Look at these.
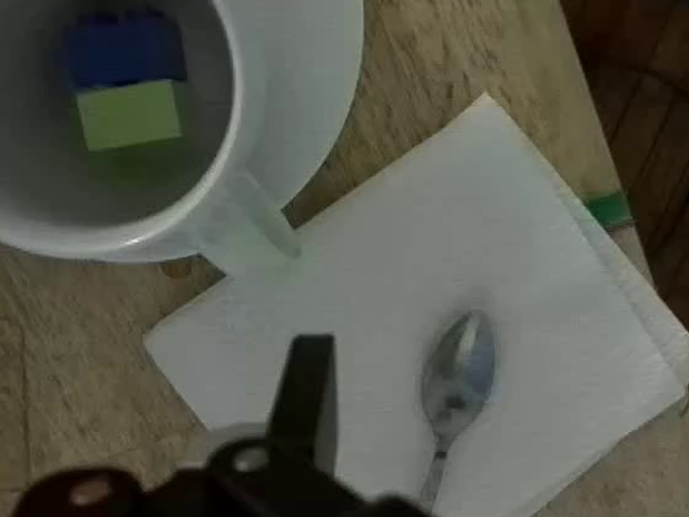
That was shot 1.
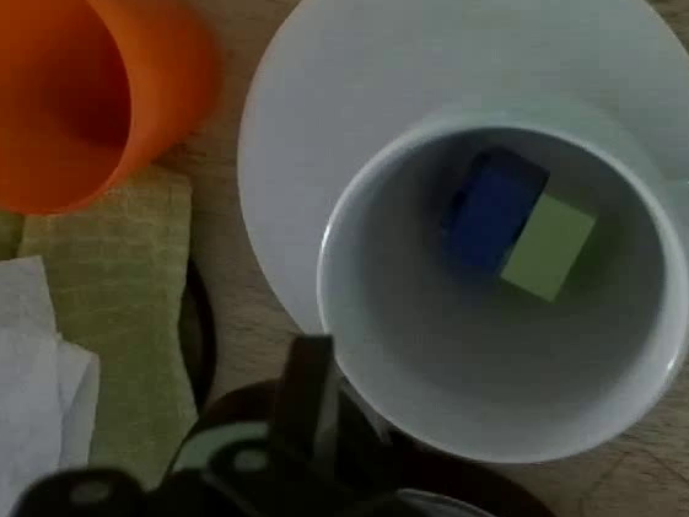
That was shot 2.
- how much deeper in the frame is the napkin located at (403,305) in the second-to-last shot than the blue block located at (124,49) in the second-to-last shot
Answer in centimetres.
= 5.2
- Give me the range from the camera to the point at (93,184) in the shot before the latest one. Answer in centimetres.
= 30.5
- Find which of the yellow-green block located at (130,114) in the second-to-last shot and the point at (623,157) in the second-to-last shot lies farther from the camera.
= point at (623,157) in the second-to-last shot
